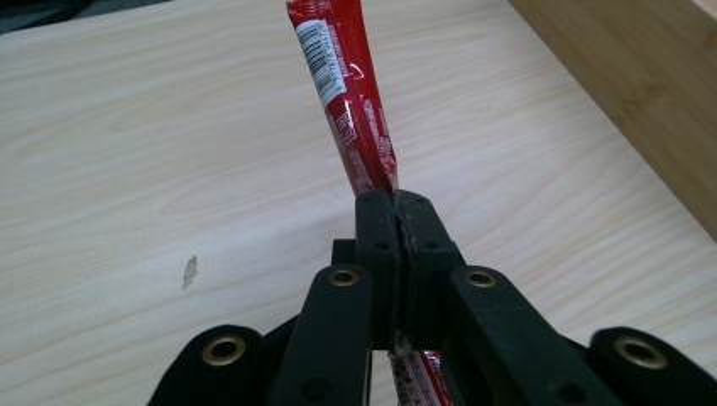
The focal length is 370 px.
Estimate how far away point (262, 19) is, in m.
0.27
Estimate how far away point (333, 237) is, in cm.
19.5
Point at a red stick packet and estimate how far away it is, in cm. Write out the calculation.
Location: (350, 102)
Opposite edges: (320, 100), (376, 87)
Size in the image = √((376 − 320)² + (100 − 87)²) = 57 px
Real size ≈ 1.9 cm
Depth = focal length × real size / size in the image = 370 × 1.9 / 57 = 12.3 cm
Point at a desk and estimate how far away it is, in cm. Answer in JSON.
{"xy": [127, 168], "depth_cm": 21.1}
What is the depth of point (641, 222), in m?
0.20
